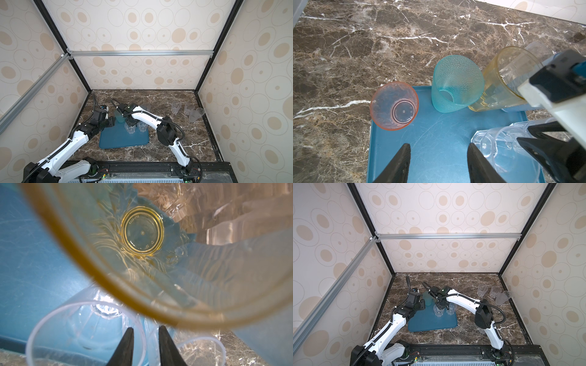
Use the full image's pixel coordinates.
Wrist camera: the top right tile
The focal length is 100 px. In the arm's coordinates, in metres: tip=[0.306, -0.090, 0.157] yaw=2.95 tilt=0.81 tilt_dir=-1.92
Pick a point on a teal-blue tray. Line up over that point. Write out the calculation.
Teal-blue tray: pixel (435, 129)
Where the gripper would land: (426, 138)
Offset right in the picture ≈ 0.020 m
Offset up in the picture ≈ 0.016 m
Picture right, in the arm's axes = (cos(yaw), sin(yaw)) = (cos(2.95), sin(2.95)) = (-0.982, 0.190)
Picture up, in the arm's axes = (-sin(yaw), cos(yaw)) = (-0.190, -0.982)
Move = offset right × picture right + offset up × picture up = 0.020 × (-0.982, 0.190) + 0.016 × (-0.190, -0.982) = (-0.023, -0.012) m
Goal = tip + move = (0.306, -0.090) + (-0.023, -0.012) = (0.283, -0.102) m
Distance to move = √((-0.023)² + (-0.012)²) = 0.026 m
Lined up to begin with (within 0.02 m)? 0.026 ≥ 0.02, so no
